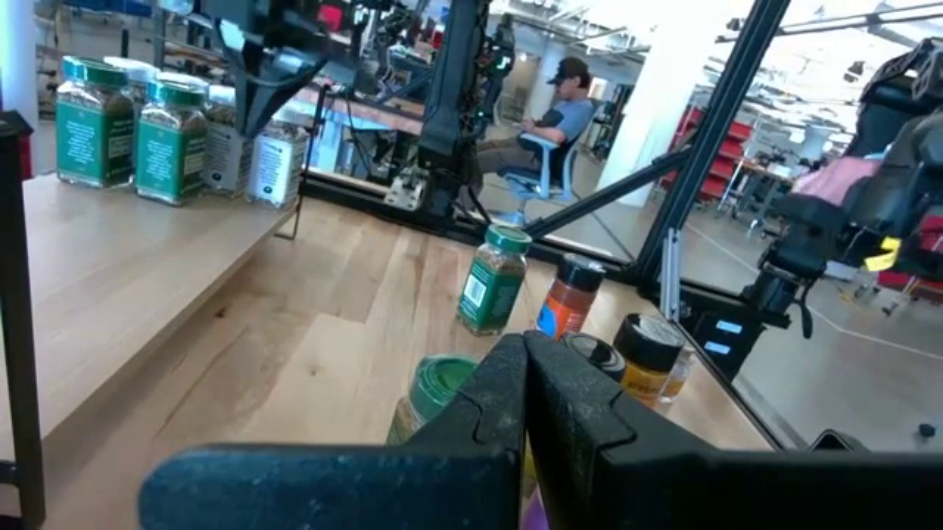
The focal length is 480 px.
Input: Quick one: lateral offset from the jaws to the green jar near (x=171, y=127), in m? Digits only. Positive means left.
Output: +0.279
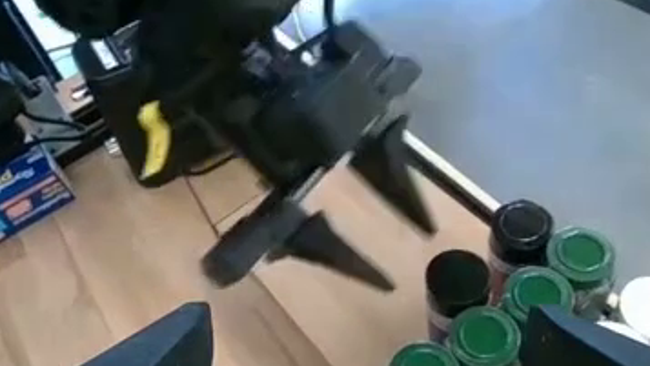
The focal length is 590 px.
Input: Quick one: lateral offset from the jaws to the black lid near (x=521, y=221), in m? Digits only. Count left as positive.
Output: -0.137
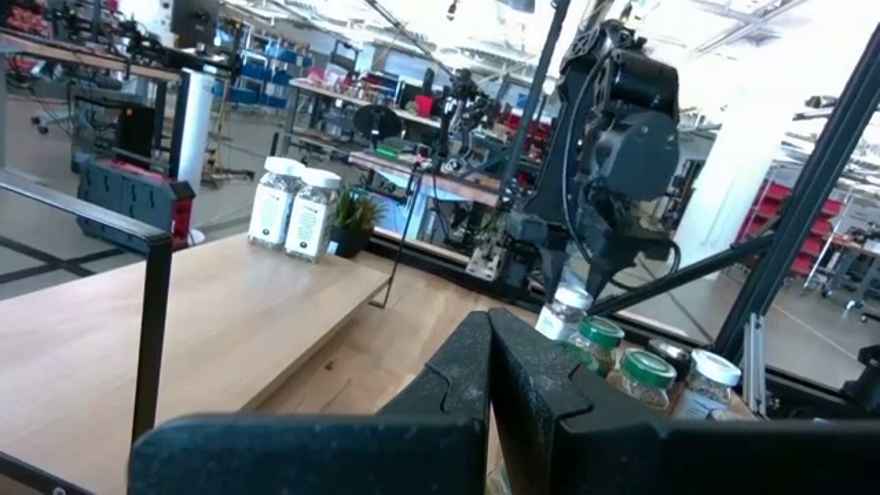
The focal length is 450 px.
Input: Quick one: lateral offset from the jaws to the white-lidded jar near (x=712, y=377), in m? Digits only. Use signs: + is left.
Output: -0.243
